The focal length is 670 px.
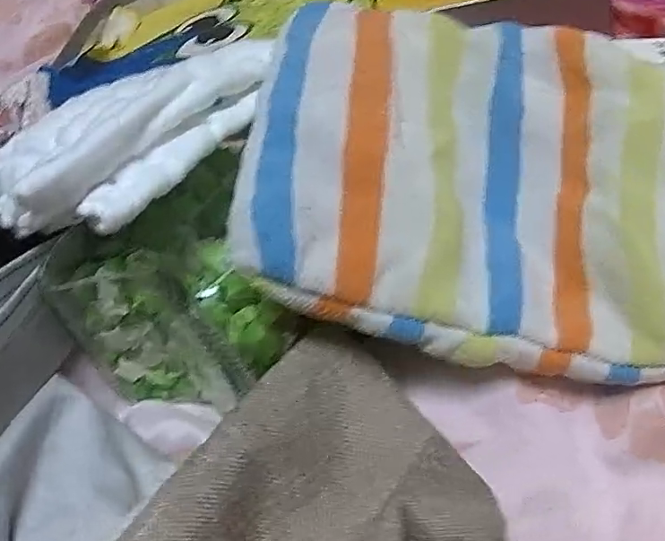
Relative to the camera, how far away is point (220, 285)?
0.654 feet

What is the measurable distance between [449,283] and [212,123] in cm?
9.1

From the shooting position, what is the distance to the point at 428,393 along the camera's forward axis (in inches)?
7.67

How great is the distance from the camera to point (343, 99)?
18.9 centimetres

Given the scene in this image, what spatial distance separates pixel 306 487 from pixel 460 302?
6.6 centimetres

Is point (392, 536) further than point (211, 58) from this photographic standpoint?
No

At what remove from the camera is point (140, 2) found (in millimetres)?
526

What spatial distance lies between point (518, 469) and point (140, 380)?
13.6 centimetres

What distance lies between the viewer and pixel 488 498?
0.137m

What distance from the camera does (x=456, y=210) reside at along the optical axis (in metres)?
0.184

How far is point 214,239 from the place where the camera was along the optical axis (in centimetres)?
20.9

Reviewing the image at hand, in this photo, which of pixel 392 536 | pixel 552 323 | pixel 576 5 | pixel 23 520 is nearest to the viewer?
pixel 392 536

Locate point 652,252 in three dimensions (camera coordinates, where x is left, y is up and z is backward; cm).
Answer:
(-8.8, 0.9, -16.9)

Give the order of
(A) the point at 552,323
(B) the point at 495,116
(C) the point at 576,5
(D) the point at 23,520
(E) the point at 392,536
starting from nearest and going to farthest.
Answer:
(E) the point at 392,536 < (D) the point at 23,520 < (A) the point at 552,323 < (B) the point at 495,116 < (C) the point at 576,5

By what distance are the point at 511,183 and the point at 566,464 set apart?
0.082m

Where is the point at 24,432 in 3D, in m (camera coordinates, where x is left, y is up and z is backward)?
(0.082, -0.042, -0.161)

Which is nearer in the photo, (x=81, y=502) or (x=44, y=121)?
(x=81, y=502)

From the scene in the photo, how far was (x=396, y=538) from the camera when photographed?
12.7 cm

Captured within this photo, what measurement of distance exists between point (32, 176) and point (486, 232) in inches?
5.26

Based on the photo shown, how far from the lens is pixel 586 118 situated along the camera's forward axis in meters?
0.190

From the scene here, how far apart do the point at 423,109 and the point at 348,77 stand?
2.4cm

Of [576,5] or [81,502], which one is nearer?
[81,502]

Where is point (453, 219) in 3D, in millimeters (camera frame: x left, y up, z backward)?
(-33, 15, -182)
